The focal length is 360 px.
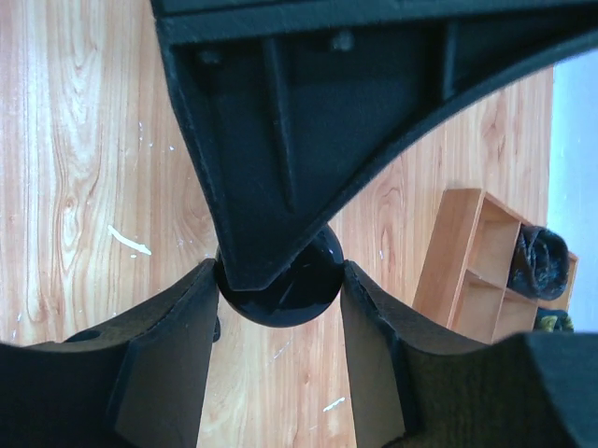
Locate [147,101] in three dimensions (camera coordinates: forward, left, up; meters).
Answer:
(0.256, 0.106, 0.085)

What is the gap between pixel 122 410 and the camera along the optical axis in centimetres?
6.4

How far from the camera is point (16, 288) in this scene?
8.72 inches

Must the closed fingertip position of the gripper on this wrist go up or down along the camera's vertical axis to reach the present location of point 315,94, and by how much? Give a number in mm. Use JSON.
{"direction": "up", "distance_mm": 42}

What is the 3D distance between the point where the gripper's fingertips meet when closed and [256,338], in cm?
18.1

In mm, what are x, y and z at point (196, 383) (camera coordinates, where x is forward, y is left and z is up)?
(111, 30, -49)

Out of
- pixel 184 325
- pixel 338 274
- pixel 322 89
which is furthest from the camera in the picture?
pixel 338 274

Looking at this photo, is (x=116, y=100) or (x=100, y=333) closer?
(x=100, y=333)

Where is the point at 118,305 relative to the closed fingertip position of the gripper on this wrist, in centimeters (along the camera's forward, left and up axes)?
(10.3, 11.8, -3.9)

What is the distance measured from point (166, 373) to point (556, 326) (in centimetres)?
54.0

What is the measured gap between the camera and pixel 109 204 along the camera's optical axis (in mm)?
247

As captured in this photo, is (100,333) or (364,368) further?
(364,368)

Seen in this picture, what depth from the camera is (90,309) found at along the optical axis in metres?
0.243

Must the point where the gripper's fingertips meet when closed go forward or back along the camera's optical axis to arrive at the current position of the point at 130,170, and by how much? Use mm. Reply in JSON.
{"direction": "forward", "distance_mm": 103}

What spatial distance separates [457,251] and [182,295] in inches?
13.74

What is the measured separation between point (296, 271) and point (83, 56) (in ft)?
0.701

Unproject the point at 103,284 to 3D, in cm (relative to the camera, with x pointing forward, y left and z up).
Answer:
(24.7, 13.2, -4.3)

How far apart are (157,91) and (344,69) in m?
0.235

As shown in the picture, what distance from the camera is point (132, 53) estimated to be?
0.818 feet

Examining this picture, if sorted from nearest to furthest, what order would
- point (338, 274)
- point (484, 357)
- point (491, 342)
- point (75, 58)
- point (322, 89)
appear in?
1. point (484, 357)
2. point (322, 89)
3. point (338, 274)
4. point (75, 58)
5. point (491, 342)

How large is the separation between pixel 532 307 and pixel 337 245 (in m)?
0.446

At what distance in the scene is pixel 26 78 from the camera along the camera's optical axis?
220 mm

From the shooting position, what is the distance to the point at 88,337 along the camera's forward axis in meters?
0.073

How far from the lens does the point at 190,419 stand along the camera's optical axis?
0.104 metres

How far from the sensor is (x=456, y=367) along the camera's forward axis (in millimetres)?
46

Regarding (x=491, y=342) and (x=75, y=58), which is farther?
(x=491, y=342)

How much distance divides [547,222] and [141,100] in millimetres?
596
